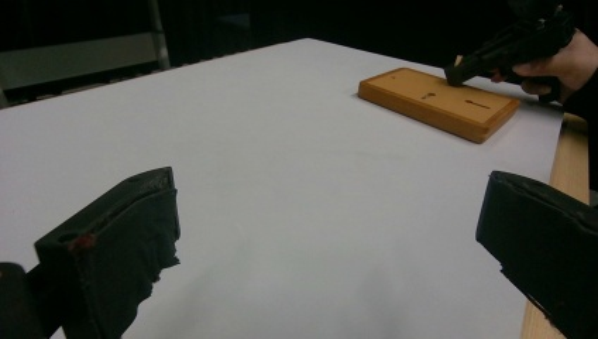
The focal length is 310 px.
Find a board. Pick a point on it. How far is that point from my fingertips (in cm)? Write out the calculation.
Where the fingertips would meet: pixel (326, 187), depth ≈ 11.2 cm
Board: pixel (436, 103), depth ≈ 36.1 cm
Ahead = object depth − fingertip depth = 36.1 − 11.2 = 24.9 cm
Right of the fingertips ≈ 15.4 cm
Down from the fingertips ≈ -8.4 cm
Total distance = √(ahead² + right² + down²) = √(24.9² + 15.4² + (-8.4)²) = 30.5 cm
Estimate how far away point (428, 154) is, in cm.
30.7
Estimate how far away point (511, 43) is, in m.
0.39
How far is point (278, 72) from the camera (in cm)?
49.9
